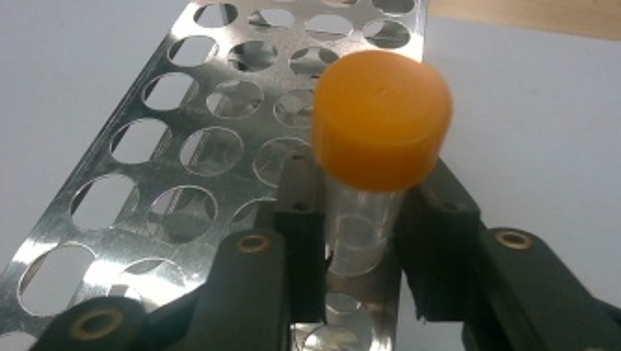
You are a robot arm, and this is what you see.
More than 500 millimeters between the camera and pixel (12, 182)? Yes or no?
No
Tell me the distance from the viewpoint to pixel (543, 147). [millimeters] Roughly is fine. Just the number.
219
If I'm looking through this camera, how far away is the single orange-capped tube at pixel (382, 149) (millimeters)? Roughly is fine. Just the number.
56
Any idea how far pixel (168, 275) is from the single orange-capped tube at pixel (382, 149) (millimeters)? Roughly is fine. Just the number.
70
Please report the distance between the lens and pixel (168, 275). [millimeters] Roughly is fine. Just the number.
101
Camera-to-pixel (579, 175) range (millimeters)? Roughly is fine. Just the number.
208
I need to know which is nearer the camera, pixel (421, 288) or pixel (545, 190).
pixel (421, 288)
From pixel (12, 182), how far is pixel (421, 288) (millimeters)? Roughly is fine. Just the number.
224
